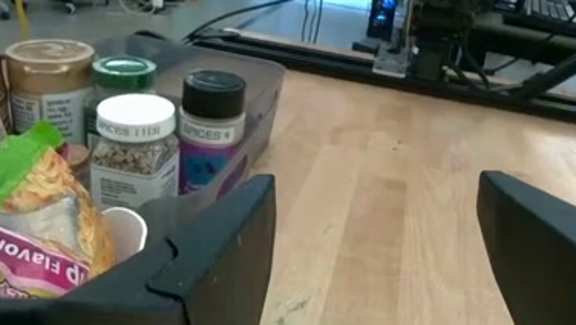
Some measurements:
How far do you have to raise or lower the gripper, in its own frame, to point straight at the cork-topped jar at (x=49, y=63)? Down by 3.6 cm
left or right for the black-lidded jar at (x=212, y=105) Left
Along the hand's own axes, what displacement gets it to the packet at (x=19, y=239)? Left by 12.1 cm, then down by 5.1 cm, then forward by 5.2 cm
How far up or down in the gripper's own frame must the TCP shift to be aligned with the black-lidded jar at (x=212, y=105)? Down by 6.2 cm
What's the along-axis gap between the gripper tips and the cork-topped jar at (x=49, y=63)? About 23.2 cm
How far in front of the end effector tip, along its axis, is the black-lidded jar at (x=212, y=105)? About 21.9 cm
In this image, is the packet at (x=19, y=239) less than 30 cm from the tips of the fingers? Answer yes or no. Yes
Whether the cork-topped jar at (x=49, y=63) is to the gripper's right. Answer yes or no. No
